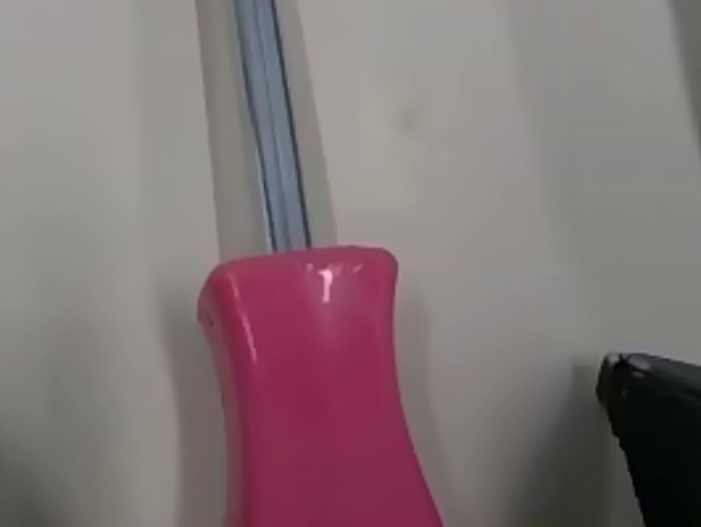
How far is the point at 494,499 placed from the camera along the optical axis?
10.1 cm

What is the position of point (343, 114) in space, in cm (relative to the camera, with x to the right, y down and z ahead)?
(-0.1, -1.6, 11.0)

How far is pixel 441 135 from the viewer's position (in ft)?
0.367

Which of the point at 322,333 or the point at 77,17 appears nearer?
the point at 322,333

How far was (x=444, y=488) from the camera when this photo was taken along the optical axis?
0.101 m

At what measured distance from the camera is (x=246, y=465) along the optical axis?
0.084m

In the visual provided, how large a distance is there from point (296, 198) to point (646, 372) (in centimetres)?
3.5

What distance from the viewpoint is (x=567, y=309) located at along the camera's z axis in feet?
0.355

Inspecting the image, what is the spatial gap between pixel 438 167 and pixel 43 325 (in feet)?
0.143

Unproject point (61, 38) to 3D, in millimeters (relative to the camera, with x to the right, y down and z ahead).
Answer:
(-31, -24, 108)

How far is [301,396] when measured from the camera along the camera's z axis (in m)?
0.085

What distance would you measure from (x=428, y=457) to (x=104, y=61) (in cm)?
5.2

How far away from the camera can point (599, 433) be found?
105 mm

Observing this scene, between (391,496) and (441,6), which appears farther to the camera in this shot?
(441,6)

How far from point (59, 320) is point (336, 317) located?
0.098 ft

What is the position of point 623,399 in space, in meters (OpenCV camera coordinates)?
(0.024, 0.012, 0.096)

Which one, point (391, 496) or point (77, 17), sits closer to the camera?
point (391, 496)

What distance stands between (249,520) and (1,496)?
0.089ft

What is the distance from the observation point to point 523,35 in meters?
0.117

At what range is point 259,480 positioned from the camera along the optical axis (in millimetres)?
83
